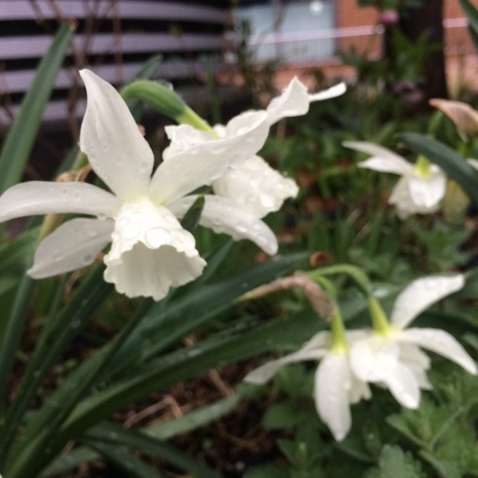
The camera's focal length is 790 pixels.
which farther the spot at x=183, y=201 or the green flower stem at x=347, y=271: The green flower stem at x=347, y=271
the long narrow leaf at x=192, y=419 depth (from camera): 0.324 m
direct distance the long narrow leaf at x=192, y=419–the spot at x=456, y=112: 0.158 m
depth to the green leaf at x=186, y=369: 0.265 m
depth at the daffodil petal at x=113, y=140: 0.197 m
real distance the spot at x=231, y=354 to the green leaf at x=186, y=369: 0.016 m
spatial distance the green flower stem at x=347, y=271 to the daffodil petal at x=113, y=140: 0.098 m
